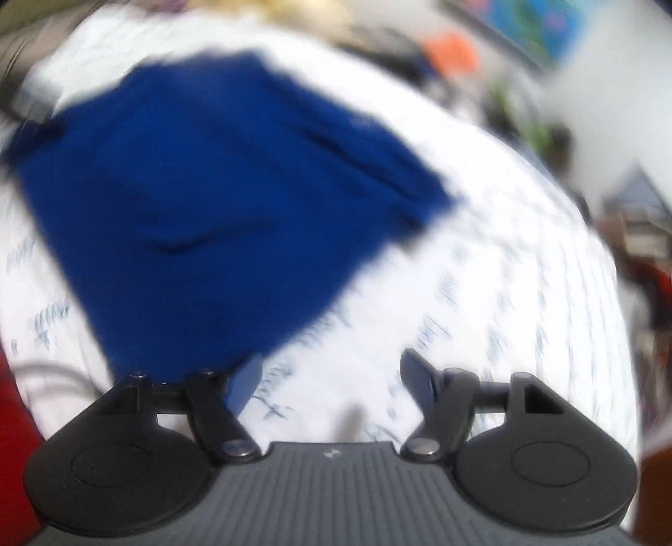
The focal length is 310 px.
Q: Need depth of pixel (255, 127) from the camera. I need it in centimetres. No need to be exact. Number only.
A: 31
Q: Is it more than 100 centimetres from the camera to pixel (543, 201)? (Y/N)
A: N
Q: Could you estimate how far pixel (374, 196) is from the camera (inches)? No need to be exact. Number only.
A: 12
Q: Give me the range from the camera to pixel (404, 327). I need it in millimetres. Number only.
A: 236
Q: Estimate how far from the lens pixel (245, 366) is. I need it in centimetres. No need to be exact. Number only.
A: 11
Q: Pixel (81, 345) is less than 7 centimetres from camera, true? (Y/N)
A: N
